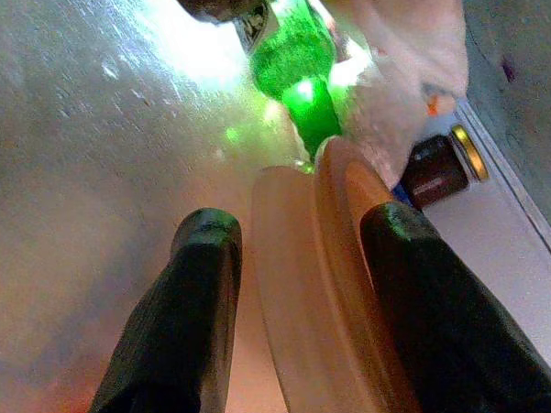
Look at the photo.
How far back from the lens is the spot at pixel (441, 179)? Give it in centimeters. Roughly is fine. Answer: 43 cm.
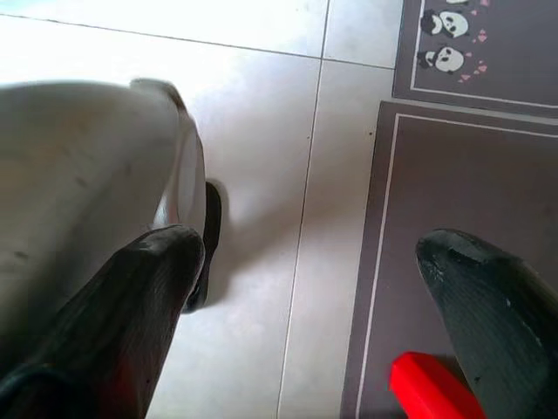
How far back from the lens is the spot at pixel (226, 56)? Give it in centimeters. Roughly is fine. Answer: 55 cm.
